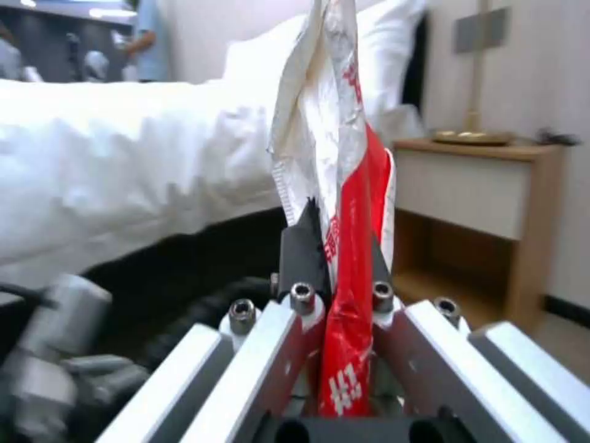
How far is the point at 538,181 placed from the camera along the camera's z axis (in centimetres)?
69.5

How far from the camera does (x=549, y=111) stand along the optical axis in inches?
38.34

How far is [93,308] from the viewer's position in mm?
233

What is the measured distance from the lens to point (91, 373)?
24.2 centimetres

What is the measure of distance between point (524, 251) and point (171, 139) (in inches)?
32.73

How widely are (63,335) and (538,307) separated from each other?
1.120 m

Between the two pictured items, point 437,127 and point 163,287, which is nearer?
point 163,287

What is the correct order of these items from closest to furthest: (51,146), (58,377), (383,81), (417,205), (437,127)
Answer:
(58,377), (51,146), (417,205), (383,81), (437,127)

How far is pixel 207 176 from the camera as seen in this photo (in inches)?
23.87

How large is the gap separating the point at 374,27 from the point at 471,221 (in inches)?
27.62

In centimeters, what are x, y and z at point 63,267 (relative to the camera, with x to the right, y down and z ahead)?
(-37.2, 5.4, 47.6)

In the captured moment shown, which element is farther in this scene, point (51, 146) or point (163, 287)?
point (163, 287)

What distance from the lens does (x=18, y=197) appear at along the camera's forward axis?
1.415 ft

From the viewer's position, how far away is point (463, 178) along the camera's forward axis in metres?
0.820

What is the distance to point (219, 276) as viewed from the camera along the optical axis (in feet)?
2.428

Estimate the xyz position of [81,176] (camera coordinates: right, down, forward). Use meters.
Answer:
(-0.343, -0.056, 0.476)

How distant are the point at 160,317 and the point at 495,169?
0.855m

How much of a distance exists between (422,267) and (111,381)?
43.29 inches

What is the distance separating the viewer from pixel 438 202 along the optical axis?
88.5cm

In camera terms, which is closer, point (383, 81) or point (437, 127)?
point (383, 81)

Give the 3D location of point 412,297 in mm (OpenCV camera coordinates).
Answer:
(391, 188, 1004)

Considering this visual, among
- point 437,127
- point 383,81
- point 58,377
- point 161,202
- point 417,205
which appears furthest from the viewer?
point 437,127

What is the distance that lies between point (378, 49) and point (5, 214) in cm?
113.0
